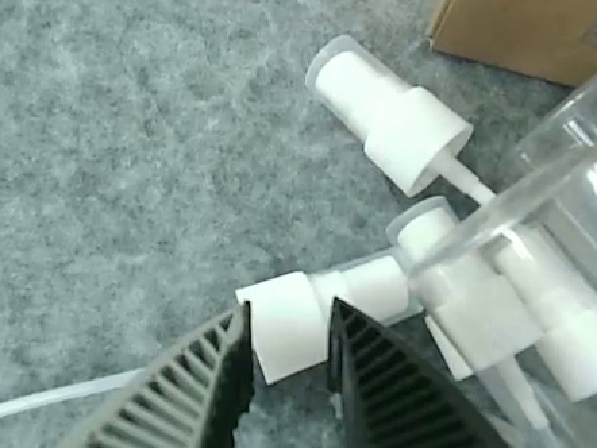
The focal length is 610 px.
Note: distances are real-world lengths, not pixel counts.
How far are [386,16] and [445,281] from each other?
8.5 cm

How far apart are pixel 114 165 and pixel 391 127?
0.078 m

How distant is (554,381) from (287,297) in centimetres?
6.8

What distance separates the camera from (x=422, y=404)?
0.333 ft

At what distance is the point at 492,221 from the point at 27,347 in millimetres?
124

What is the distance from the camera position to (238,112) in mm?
177

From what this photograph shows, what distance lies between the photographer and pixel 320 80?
0.170 m

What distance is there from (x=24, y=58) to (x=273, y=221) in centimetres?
8.7

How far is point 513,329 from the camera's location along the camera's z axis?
0.143m

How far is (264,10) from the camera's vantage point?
0.608 ft

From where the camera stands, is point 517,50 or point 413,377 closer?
point 413,377

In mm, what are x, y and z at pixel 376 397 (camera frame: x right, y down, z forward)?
(14, 30, 104)

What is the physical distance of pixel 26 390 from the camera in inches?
6.27

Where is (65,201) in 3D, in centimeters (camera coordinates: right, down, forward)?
(-6.4, -0.6, 17.2)

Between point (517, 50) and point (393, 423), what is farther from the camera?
point (517, 50)

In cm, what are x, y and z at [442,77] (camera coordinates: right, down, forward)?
(4.2, -4.3, 18.0)

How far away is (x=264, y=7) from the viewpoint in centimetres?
18.6

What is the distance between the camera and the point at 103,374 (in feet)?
0.523

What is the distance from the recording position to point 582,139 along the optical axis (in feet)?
0.512

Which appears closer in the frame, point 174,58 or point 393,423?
point 393,423

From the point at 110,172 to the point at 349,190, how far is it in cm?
6.7
